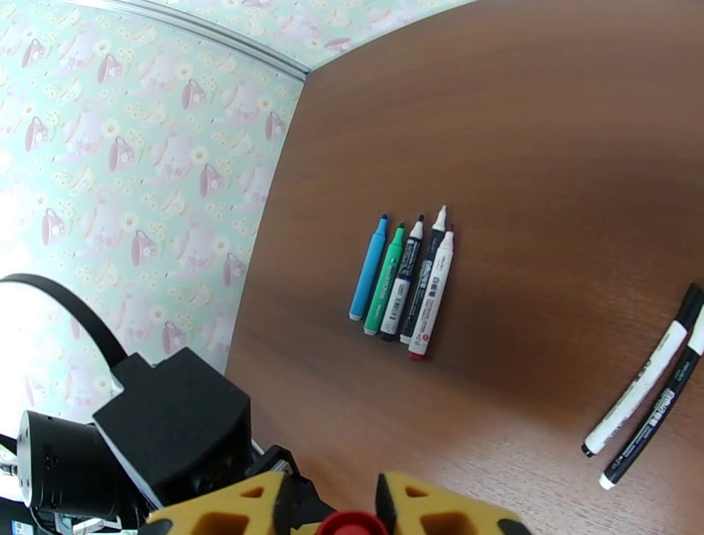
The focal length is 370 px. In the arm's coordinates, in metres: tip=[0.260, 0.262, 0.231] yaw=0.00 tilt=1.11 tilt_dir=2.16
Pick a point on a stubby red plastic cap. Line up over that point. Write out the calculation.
Stubby red plastic cap: pixel (363, 523)
Spot straight below the gripper: (564, 428)
Error right in the picture ≈ 0.009 m (as if seen from straight overhead; perspective puts the point's pixel left of the landing spot)
Error up in the picture ≈ -0.011 m
Picture right, in the arm's axes = (cos(yaw), sin(yaw)) = (cos(0.00), sin(0.00)) = (1.000, 0.000)
Picture up, in the arm's axes = (-sin(yaw), cos(yaw)) = (0.000, 1.000)
Move = error right × picture right + error up × picture up = 0.009 × (1.000, 0.000) + (-0.011) × (0.000, 1.000) = (0.009, -0.011) m
Goal = tip + move = (0.260, 0.262) + (0.009, -0.011) = (0.269, 0.251) m
Distance to move = √(0.009² + (-0.011)²) = 0.014 m
Lined up already (within 0.02 m)? 0.014 < 0.02, so yes
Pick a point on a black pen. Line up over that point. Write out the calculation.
Black pen: pixel (632, 446)
Spot straight below the gripper: (564, 428)
Error right in the picture ≈ 0.058 m
Error up in the picture ≈ -0.022 m
Picture right, in the arm's axes = (cos(yaw), sin(yaw)) = (cos(0.00), sin(0.00)) = (1.000, 0.000)
Picture up, in the arm's axes = (-sin(yaw), cos(yaw)) = (0.000, 1.000)
Move = error right × picture right + error up × picture up = 0.058 × (1.000, 0.000) + (-0.022) × (0.000, 1.000) = (0.058, -0.022) m
Goal = tip + move = (0.260, 0.262) + (0.058, -0.022) = (0.318, 0.240) m
Distance to move = √(0.058² + (-0.022)²) = 0.062 m
Lined up already (within 0.02 m)? 0.062 ≥ 0.02, so no
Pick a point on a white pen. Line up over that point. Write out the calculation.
White pen: pixel (443, 257)
Spot straight below the gripper: (564, 428)
Error right in the picture ≈ -0.085 m
Error up in the picture ≈ 0.162 m
Picture right, in the arm's axes = (cos(yaw), sin(yaw)) = (cos(0.00), sin(0.00)) = (1.000, 0.000)
Picture up, in the arm's axes = (-sin(yaw), cos(yaw)) = (0.000, 1.000)
Move = error right × picture right + error up × picture up = -0.085 × (1.000, 0.000) + 0.162 × (0.000, 1.000) = (-0.085, 0.162) m
Goal = tip + move = (0.260, 0.262) + (-0.085, 0.162) = (0.175, 0.424) m
Distance to move = √((-0.085)² + 0.162²) = 0.183 m
Lined up already (within 0.02 m)? 0.183 ≥ 0.02, so no
